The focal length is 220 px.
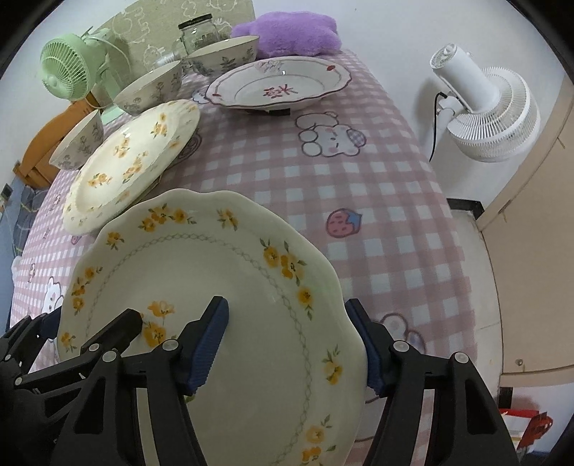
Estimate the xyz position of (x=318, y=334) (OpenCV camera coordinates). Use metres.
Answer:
(0.015, 0.040, 0.093)

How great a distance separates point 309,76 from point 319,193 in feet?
0.696

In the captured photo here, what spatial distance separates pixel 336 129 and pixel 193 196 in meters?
0.150

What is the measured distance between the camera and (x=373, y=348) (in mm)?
75

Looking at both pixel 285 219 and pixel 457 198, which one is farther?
pixel 457 198

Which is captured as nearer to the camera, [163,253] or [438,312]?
[438,312]

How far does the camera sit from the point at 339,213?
0.487ft

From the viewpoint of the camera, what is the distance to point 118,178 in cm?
20.1

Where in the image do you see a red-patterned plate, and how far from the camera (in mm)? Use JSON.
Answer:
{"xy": [280, 84], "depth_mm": 242}

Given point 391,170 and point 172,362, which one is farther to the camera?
point 391,170

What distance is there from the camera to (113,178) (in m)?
0.203

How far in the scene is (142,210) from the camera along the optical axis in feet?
0.422

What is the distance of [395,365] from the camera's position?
66 millimetres

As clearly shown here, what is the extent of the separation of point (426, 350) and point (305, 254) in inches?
3.75

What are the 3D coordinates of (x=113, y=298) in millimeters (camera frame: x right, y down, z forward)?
(-129, 39, 126)

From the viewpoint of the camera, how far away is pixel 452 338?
101 millimetres

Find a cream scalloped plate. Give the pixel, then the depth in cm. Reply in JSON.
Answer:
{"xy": [215, 286], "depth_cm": 12.5}

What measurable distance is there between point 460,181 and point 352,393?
1073mm

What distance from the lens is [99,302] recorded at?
0.121 metres

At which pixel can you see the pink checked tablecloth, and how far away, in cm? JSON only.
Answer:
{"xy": [358, 200], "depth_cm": 15.1}

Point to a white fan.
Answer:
(481, 107)

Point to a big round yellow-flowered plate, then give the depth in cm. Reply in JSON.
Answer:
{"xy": [129, 161], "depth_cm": 21.2}
